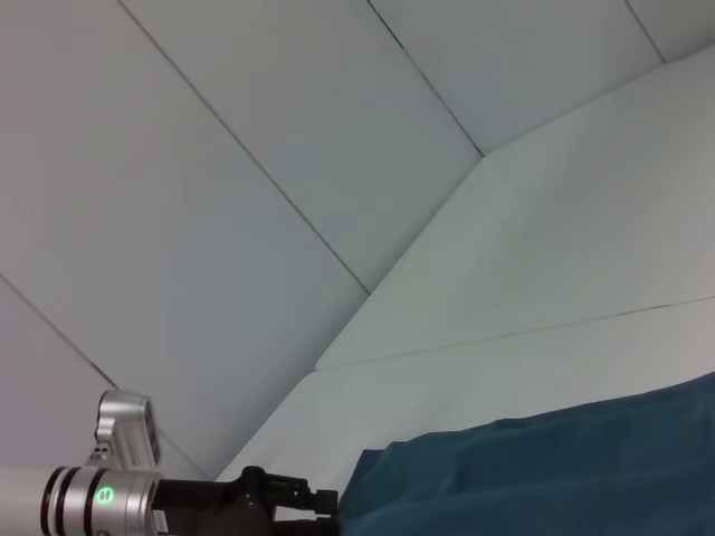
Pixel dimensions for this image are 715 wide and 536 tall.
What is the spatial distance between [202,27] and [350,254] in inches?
16.97

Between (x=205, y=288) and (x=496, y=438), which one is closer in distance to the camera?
(x=496, y=438)

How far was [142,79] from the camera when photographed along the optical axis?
1.018 m

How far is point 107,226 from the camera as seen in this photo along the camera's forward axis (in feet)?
3.156

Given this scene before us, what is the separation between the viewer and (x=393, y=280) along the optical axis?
108.7 centimetres

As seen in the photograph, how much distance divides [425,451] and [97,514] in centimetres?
26.8

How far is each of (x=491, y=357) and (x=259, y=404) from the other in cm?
47.4

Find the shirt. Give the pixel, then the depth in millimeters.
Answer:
(559, 470), 457 millimeters

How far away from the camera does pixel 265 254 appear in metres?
1.071

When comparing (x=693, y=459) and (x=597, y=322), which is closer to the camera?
(x=693, y=459)

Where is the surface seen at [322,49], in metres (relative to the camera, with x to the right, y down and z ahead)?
(-0.072, -0.384, 1.184)

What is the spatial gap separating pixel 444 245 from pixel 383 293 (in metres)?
0.122

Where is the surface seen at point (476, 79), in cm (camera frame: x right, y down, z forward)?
(20.3, -34.3, 122.2)

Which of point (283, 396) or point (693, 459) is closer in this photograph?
point (693, 459)

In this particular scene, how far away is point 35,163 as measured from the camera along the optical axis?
3.046 ft

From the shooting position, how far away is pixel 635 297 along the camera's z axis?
579 millimetres

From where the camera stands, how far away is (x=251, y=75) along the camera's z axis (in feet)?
3.638

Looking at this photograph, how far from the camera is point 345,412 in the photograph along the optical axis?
31.67 inches
